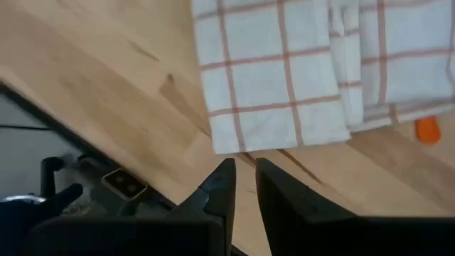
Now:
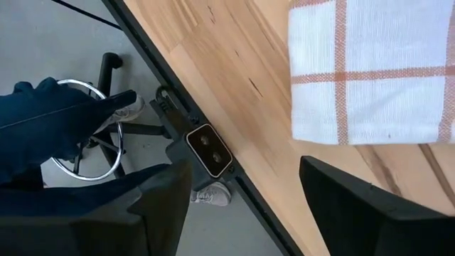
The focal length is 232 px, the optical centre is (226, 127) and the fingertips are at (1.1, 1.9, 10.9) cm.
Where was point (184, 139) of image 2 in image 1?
[100, 181]
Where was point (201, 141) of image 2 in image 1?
[117, 180]
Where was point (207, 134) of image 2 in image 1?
[122, 175]
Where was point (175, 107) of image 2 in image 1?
[94, 166]
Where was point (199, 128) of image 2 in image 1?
[113, 172]
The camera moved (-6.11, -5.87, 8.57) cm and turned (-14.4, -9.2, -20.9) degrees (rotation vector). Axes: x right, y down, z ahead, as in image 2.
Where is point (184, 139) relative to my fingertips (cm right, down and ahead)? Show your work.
Same point in image 1: (100, 181)
Lens distortion: small
Without the rotation = (100, 181) rotated by (14.4, 9.2, 20.9) degrees = (145, 83)
Disparity in y = 83 - 139 = -56 px
Pixels from centre = 83 - 127 = -44 px
Depth = (focal length · move down - pixels from centre · move ahead) / disparity = (232 · (-5.87) - (-44) · 8.57) / (-56) = (-1361.84 - (-377.08)) / (-56) = -984.76 / (-56) = 17.6 cm
Right of the camera = (x - centre x) · depth / focal length = (184 - 226) · 17.6 / 232 = -3.2 cm
Down from the camera = (y - centre y) · depth / focal length = (139 - 127) · 17.6 / 232 = 0.9 cm
Offset = (right, down, depth) - fingertips = (-3.2, 0.9, 17.6) - (1.1, 1.9, 10.9) = (-4.3, -1.0, 6.7) cm
Is that point where the fingertips would close? no
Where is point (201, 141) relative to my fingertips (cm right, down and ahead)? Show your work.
Same point in image 1: (117, 180)
Lens distortion: small
Without the rotation = (117, 180) rotated by (14.4, 9.2, 20.9) degrees = (159, 88)
Disparity in y = 88 - 141 = -53 px
Pixels from centre = 88 - 127 = -39 px
Depth = (focal length · move down - pixels from centre · move ahead) / disparity = (232 · (-5.87) - (-39) · 8.57) / (-53) = (-1361.84 - (-334.23)) / (-53) = -1027.61 / (-53) = 19.4 cm
Right of the camera = (x - centre x) · depth / focal length = (201 - 226) · 19.4 / 232 = -2.1 cm
Down from the camera = (y - centre y) · depth / focal length = (141 - 127) · 19.4 / 232 = 1.2 cm
Offset = (right, down, depth) - fingertips = (-2.1, 1.2, 19.4) - (1.1, 1.9, 10.9) = (-3.2, -0.7, 8.5) cm
Is that point where the fingertips would close? no
